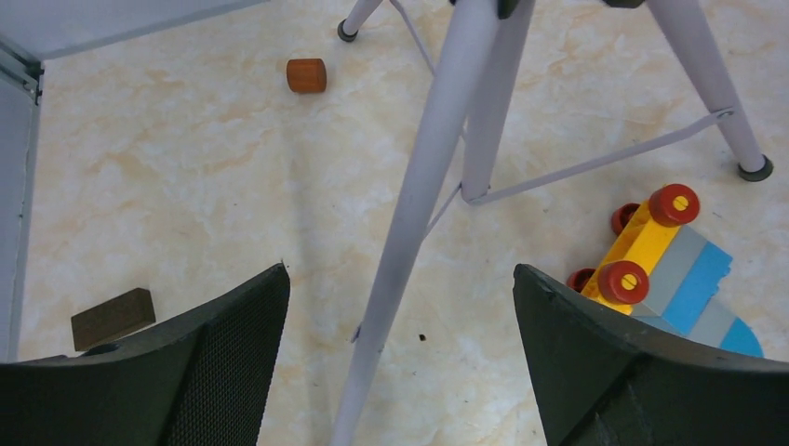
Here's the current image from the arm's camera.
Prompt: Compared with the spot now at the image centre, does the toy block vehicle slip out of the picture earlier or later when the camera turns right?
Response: later

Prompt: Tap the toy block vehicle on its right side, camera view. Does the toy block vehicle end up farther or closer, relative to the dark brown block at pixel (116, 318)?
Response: closer

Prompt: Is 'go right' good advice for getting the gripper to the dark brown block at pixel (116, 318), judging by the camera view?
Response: no

